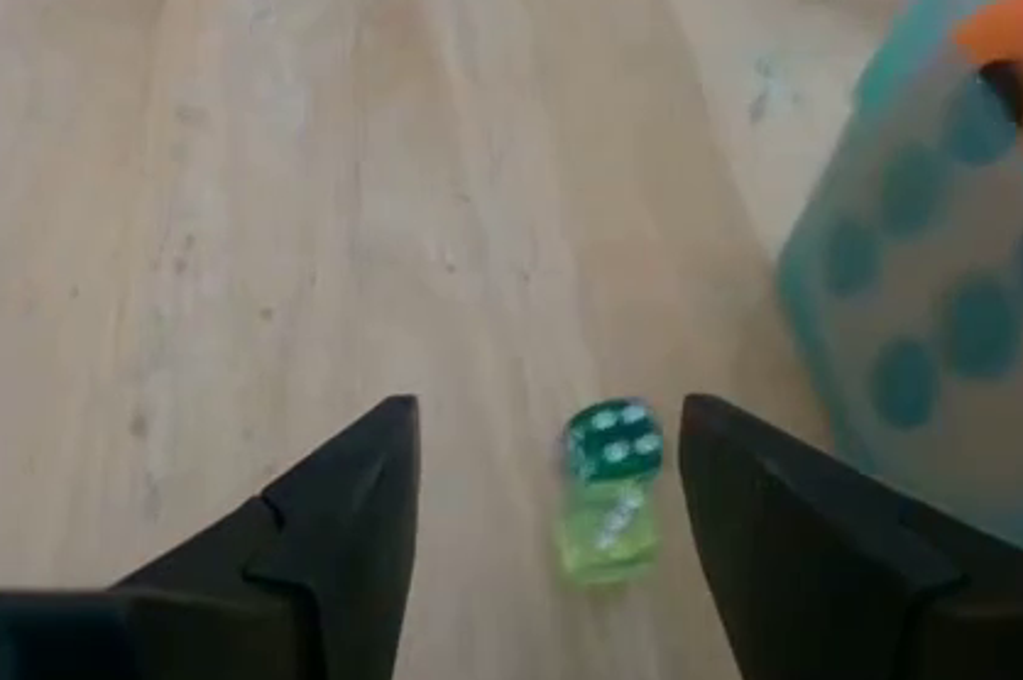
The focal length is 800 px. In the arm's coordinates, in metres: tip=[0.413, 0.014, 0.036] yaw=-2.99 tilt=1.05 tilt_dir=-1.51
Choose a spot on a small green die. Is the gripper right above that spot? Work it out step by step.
Small green die: pixel (610, 434)
Going straight down, the gripper lands at: (502, 532)
Gap right in the picture ≈ 0.017 m
Gap up in the picture ≈ 0.015 m
Picture right, in the arm's axes = (cos(yaw), sin(yaw)) = (cos(-2.99), sin(-2.99)) = (-0.989, -0.151)
Picture up, in the arm's axes = (-sin(yaw), cos(yaw)) = (0.151, -0.989)
Move = gap right * picture right + gap up * picture up = 0.017 * (-0.989, -0.151) + 0.015 * (0.151, -0.989) = (-0.015, -0.017) m
New position = tip + move = (0.413, 0.014) + (-0.015, -0.017) = (0.398, -0.003) m
Distance to move = sqrt((-0.015)^2 + (-0.017)^2) = 0.023 m
Lined up (within 0.02 m)? 0.023 >= 0.02, so no
